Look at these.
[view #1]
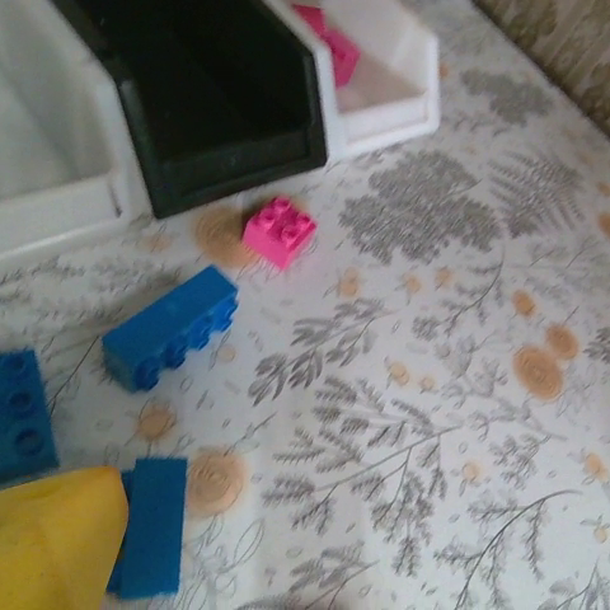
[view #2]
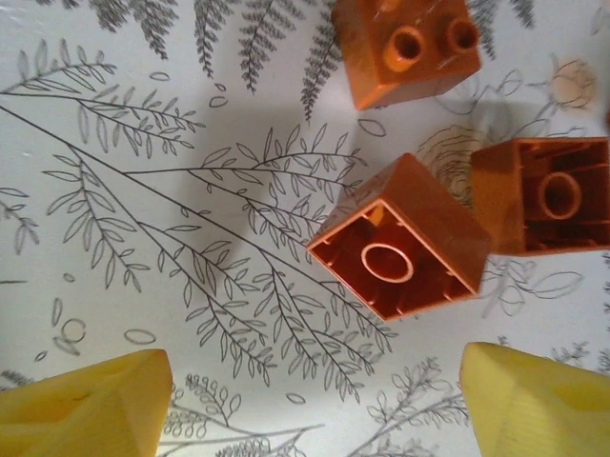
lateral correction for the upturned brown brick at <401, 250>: 0.020 m to the right
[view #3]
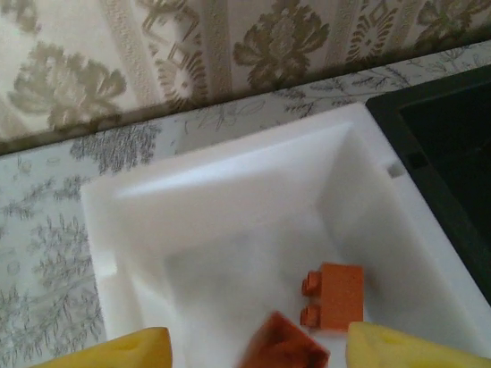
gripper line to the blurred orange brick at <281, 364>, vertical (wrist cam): 0.056 m down
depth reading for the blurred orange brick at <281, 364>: 0.155 m
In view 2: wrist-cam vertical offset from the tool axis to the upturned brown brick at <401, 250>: 0.029 m up
